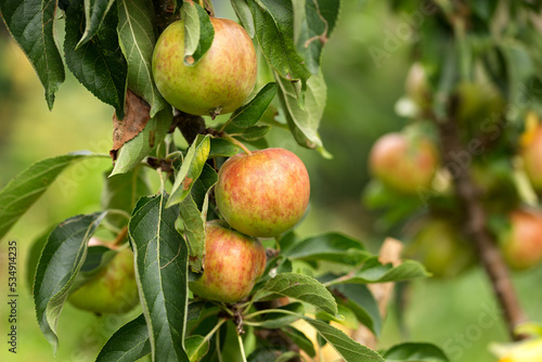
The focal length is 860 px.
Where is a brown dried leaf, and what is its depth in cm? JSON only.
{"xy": [129, 121], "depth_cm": 55.4}
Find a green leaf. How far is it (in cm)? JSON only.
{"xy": [61, 269], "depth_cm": 59.6}
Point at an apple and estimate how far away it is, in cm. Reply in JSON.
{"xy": [209, 73], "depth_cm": 52.8}
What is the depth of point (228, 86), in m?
0.54
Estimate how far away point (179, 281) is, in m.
0.52
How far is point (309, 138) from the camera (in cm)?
61.3
